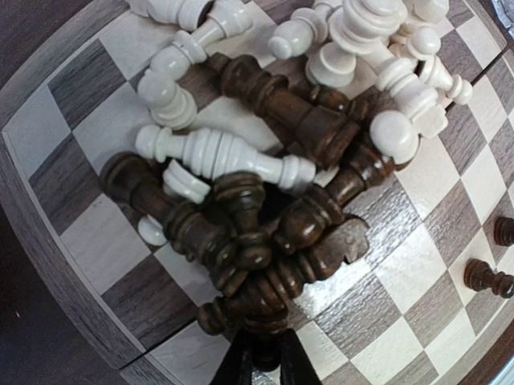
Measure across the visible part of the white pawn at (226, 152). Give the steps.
True span ≈ 1.3 cm
Opposite edges: (221, 175), (231, 134)
Apparent span = √((231 - 221)² + (175 - 134)²) = 42 px
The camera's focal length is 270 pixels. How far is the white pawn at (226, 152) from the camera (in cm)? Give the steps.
Distance = focal length · true span / apparent span = 270 · 1.3 / 42 = 8.4 cm
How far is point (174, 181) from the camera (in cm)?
7.8
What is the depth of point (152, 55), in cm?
9.0
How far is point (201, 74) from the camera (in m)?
0.09
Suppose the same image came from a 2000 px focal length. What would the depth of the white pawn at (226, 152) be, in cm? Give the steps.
Distance = focal length · true span / apparent span = 2000 · 1.3 / 42 = 61.9 cm
